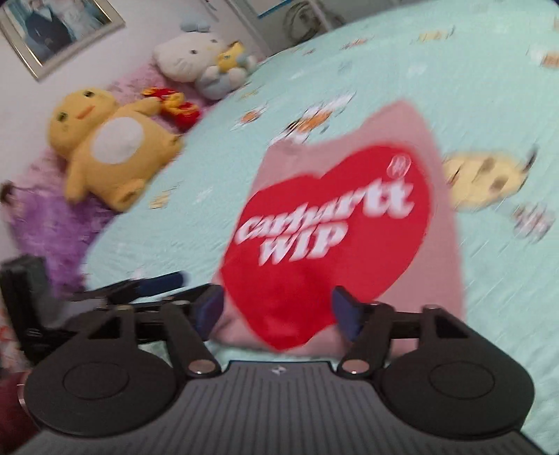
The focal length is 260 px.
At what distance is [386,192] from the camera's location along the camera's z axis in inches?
8.55

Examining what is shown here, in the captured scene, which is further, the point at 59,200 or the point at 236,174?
the point at 59,200

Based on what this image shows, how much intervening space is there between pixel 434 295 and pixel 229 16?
2811 mm

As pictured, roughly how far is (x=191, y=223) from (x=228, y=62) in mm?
1205

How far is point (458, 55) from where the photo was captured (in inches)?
13.23

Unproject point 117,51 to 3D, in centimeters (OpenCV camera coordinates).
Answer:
(-105.9, -115.0, 113.6)

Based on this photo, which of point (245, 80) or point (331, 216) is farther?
point (245, 80)

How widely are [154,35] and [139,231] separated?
1.657m

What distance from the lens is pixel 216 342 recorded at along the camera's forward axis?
24.7 centimetres

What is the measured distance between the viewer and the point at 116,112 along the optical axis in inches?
34.77

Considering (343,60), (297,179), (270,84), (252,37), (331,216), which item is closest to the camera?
(331,216)

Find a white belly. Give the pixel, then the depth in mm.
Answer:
(105, 147), 816 mm

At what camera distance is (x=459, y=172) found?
0.209 meters

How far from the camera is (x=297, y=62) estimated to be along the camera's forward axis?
0.917 metres

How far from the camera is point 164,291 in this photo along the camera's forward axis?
269mm

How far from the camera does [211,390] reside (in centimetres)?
5.1

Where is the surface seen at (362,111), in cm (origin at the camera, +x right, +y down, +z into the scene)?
(13.4, -19.4, 38.6)

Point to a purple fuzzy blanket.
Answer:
(45,224)

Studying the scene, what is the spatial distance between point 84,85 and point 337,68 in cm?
141.1
